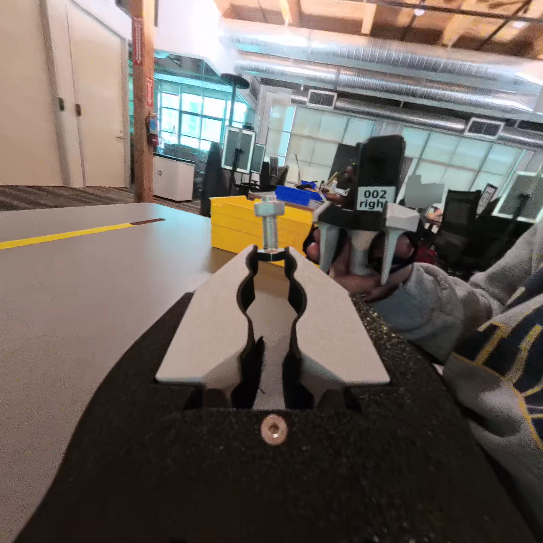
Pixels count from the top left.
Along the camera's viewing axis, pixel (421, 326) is 27.9 centimetres out.
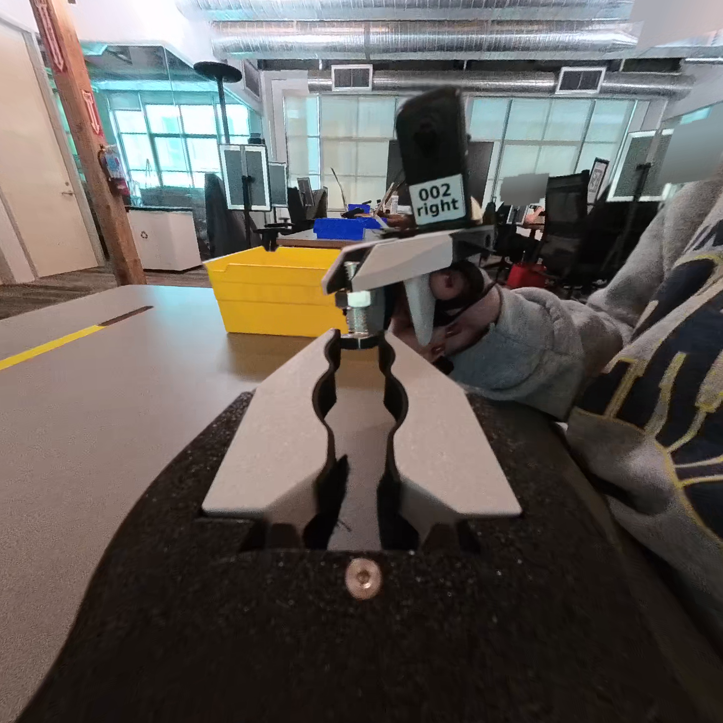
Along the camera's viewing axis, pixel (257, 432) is 8.1 centimetres out.
